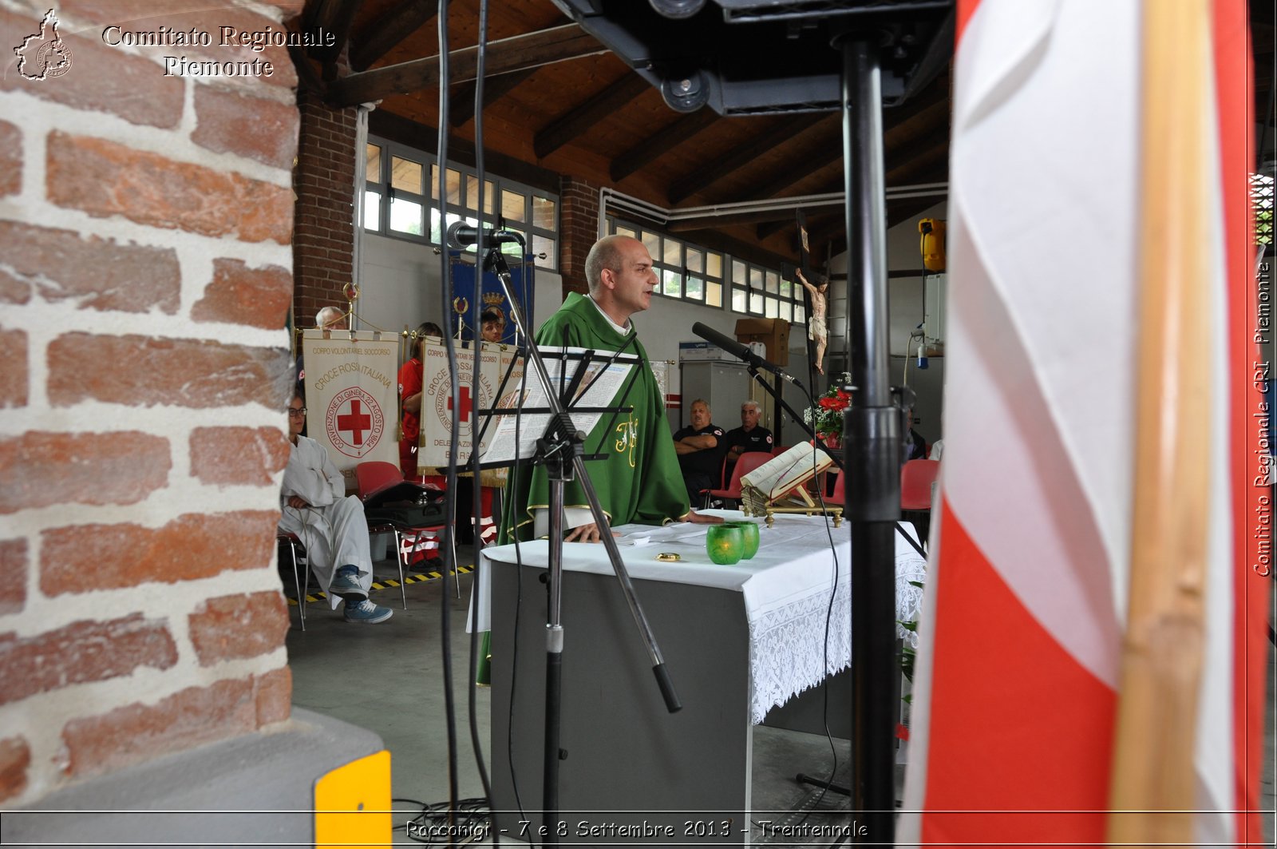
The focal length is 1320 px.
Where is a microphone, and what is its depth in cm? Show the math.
Position in the image: (740, 351)
Opposite edges: (693, 325), (801, 385)
Size in pixels = √((801 - 693)² + (385 - 325)²) = 124 px
Real size ≈ 23.8 cm
Depth = focal length × real size / size in pixels = 1320 × 23.8 / 124 = 253.4 cm
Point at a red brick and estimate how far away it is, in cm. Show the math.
Position in the image: (165, 191)
Opposite edges: (50, 165), (290, 219)
Size in pixels = √((290 - 50)² + (219 - 165)²) = 246 px
Real size ≈ 26.0 cm
Depth = focal length × real size / size in pixels = 1320 × 26.0 / 246 = 139.5 cm
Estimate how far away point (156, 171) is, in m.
1.390
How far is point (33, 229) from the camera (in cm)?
132.2
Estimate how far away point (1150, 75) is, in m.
1.255
